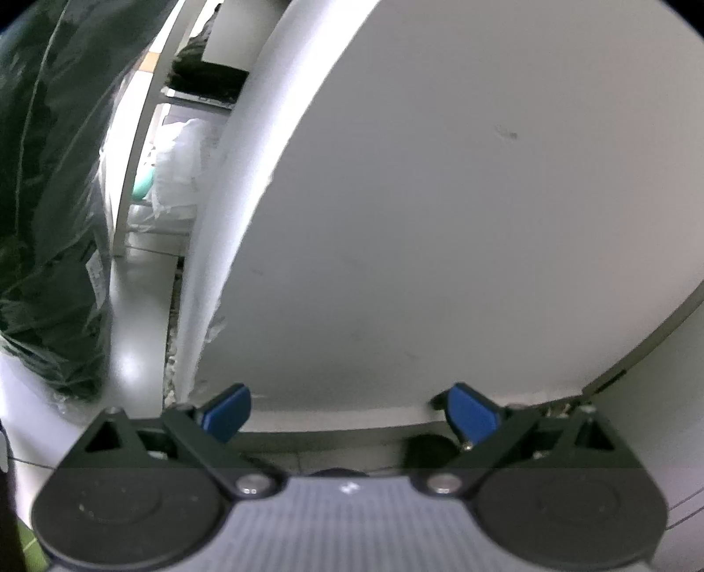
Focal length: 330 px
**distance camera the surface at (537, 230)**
159 mm

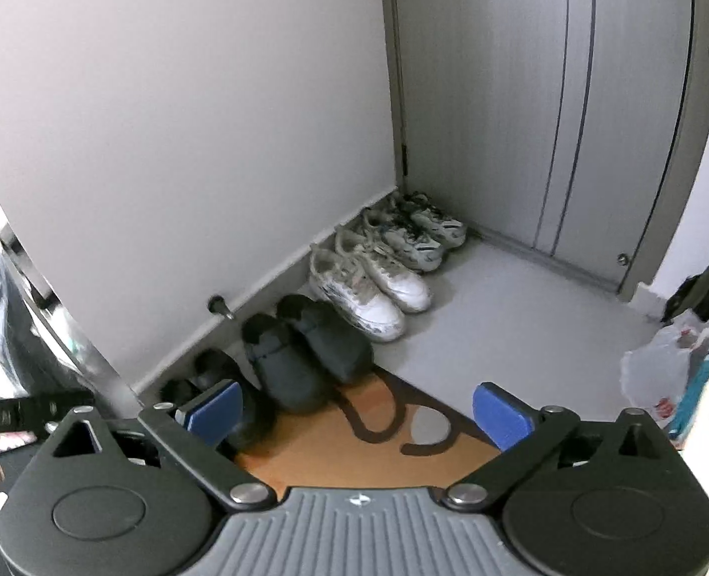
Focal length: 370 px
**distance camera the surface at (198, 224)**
646 mm

